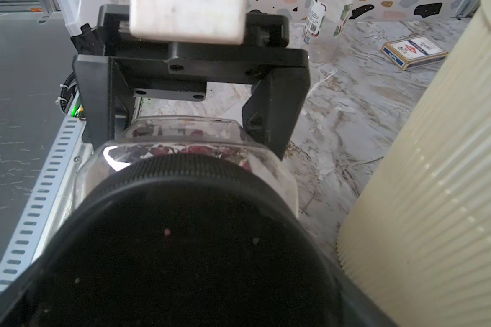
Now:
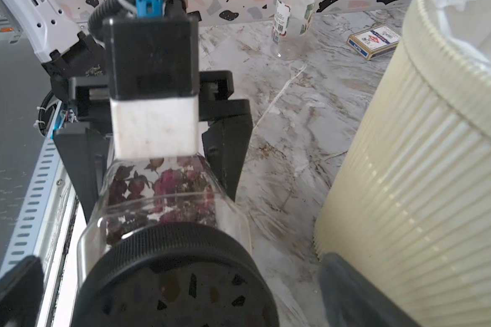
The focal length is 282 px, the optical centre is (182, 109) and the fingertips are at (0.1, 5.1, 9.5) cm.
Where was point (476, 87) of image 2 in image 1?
out of view
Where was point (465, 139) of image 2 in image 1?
out of view
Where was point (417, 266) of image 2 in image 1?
[472, 272]
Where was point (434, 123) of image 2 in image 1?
out of view
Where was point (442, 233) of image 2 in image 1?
out of view
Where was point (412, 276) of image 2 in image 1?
[463, 284]
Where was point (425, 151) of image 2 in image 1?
out of view
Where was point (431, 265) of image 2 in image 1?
out of view
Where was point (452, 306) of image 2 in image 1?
out of view
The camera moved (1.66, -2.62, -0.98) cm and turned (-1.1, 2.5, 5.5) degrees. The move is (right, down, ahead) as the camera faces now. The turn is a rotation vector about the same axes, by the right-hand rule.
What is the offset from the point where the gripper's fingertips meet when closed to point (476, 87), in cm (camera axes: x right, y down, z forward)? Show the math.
In image 1: out of view, so can't triangulate
Depth by eye ≈ 11.4 cm
Right of the camera = (x - centre x) * depth / focal length = (476 - 182) * 11.4 / 282 = 11.9 cm
Down from the camera = (y - centre y) * depth / focal length = (87 - 109) * 11.4 / 282 = -0.9 cm
From the fingertips = (right, down, depth) - fingertips = (11.9, -0.9, 11.4) - (0.1, 5.1, 9.5) = (11.8, -6.0, 1.9) cm
Between the fingers? no
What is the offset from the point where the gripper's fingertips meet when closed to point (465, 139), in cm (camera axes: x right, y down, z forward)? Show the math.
In image 1: out of view, so can't triangulate
Depth by eye ≈ 12.8 cm
Right of the camera = (x - centre x) * depth / focal length = (465 - 182) * 12.8 / 282 = 12.8 cm
Down from the camera = (y - centre y) * depth / focal length = (139 - 109) * 12.8 / 282 = 1.4 cm
From the fingertips = (right, down, depth) - fingertips = (12.8, 1.4, 12.8) - (0.1, 5.1, 9.5) = (12.7, -3.7, 3.3) cm
Between the fingers? no
